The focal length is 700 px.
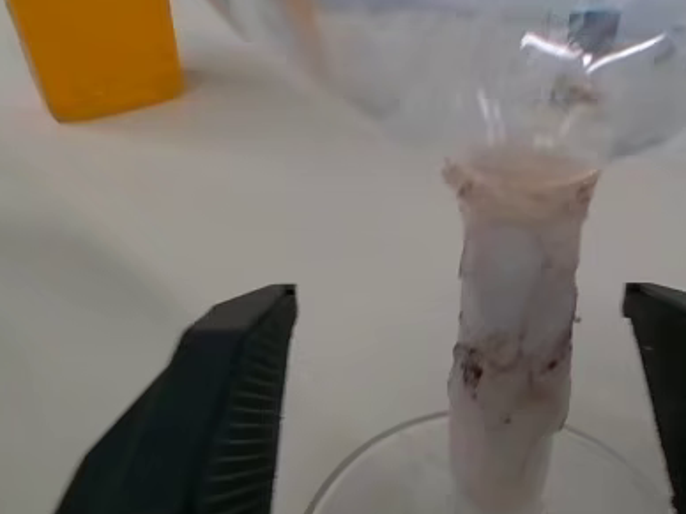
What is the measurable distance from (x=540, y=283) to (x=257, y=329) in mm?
32

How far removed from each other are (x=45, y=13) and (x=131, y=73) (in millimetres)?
36

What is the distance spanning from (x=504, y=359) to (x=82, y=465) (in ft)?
0.149

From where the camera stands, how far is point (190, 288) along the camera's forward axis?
178 mm

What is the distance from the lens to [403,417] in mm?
130

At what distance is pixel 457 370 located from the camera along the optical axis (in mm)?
86

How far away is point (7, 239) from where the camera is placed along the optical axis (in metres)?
0.204

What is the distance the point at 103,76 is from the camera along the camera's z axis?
0.863ft

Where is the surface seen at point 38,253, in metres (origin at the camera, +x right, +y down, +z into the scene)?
(-0.084, -0.001, 0.197)

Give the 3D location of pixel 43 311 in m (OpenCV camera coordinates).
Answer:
(-0.073, 0.013, 0.176)

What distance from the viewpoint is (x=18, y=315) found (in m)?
0.176

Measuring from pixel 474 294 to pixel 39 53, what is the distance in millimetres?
224

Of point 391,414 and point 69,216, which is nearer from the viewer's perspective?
point 391,414

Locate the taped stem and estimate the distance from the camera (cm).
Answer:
(515,348), 7.9 cm

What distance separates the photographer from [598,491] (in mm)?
115

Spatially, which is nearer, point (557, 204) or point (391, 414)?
point (557, 204)

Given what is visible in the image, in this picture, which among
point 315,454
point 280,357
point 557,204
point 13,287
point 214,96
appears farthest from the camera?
point 214,96

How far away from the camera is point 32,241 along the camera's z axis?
20.3 centimetres
